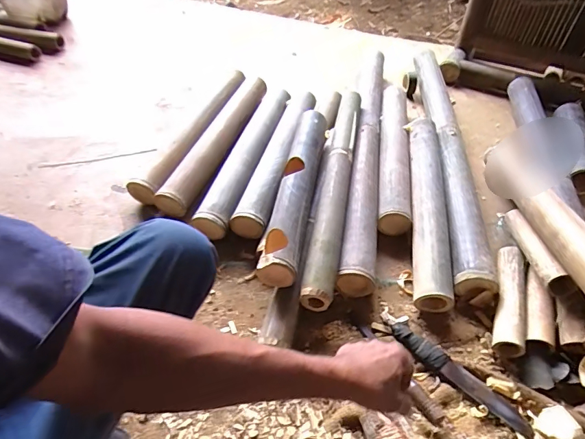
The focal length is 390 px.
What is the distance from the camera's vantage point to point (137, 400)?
32.4 cm

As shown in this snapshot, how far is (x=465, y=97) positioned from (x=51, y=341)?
1.34 metres

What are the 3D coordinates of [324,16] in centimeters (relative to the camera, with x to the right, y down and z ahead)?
(18.4, -115.5, 221.9)

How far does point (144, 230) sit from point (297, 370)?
0.24 meters

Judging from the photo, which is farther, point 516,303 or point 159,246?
point 516,303

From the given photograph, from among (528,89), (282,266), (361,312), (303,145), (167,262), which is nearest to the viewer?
(167,262)

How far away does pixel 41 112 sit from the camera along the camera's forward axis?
3.933 feet

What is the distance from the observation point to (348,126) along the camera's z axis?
0.99 m

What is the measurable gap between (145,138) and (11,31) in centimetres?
75.9

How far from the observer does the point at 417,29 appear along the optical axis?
2.08 meters

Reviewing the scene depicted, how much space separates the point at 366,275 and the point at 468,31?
1.09m

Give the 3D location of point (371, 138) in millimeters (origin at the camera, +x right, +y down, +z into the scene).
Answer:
(207, -212, 1023)

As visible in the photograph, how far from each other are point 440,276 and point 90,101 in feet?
3.69

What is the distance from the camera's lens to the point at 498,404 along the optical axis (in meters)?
0.64

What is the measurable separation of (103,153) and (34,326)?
2.923ft

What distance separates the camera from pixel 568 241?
0.67 meters

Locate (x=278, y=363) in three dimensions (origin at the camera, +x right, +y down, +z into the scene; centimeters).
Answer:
(-1.3, 14.0, 38.0)

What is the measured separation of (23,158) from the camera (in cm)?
102.4

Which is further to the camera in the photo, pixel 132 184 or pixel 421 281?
pixel 132 184

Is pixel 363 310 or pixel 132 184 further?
pixel 132 184

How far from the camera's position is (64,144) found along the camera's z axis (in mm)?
1053

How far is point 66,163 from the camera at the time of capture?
1012 millimetres

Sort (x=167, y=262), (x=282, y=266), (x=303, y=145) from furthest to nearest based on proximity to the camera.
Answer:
(x=303, y=145), (x=282, y=266), (x=167, y=262)
